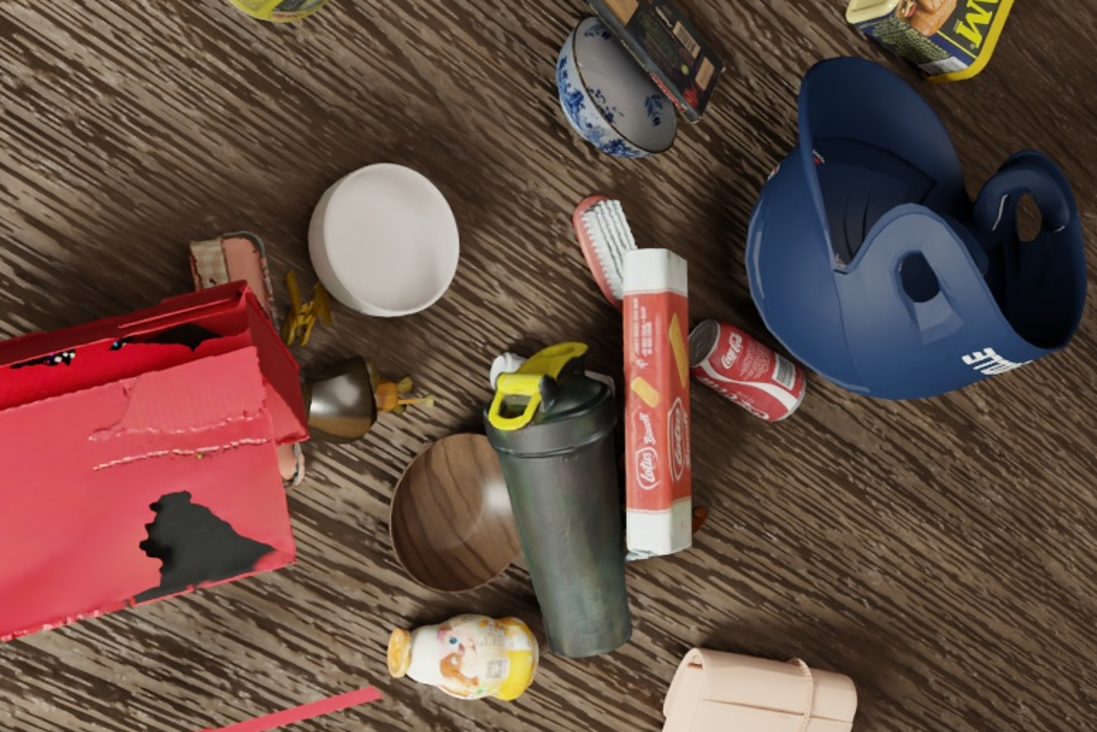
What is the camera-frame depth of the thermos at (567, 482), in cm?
95.0
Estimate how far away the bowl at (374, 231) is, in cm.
91.0
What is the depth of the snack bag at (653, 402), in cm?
96.4
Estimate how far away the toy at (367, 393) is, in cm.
92.5
